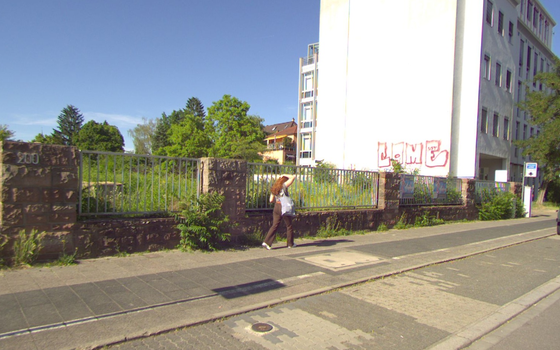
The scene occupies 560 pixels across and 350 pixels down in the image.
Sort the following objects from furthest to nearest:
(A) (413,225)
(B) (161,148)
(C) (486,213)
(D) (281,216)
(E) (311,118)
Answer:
(B) (161,148) → (E) (311,118) → (C) (486,213) → (A) (413,225) → (D) (281,216)

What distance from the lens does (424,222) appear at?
14.2 m

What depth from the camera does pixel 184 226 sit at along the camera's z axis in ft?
23.4

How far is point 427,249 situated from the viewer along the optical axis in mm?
8771

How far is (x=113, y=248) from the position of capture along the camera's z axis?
20.9ft

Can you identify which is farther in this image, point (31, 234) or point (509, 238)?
point (509, 238)

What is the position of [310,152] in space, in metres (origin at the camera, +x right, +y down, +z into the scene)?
(3.71, -2.67, 46.80)

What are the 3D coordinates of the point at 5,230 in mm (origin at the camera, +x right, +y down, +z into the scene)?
(-4048, 788, 5322)

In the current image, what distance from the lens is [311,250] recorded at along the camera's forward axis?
7.76 meters

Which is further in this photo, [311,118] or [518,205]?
[311,118]

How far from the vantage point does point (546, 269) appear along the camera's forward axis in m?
7.65

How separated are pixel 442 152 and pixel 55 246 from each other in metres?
25.5

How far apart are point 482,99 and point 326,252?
23.4 metres

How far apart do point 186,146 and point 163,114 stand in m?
14.4

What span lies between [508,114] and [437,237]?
2396 centimetres

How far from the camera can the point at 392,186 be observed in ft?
41.7

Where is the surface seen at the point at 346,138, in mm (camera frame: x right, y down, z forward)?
(5665, -3024, 32990)

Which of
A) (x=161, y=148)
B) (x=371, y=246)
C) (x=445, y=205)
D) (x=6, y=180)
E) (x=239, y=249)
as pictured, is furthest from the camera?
(x=161, y=148)

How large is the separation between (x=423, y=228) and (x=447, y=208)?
313cm

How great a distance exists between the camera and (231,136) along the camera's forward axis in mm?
56168

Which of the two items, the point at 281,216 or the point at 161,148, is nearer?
the point at 281,216

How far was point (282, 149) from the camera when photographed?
73319 mm

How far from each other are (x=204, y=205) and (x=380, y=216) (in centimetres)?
665
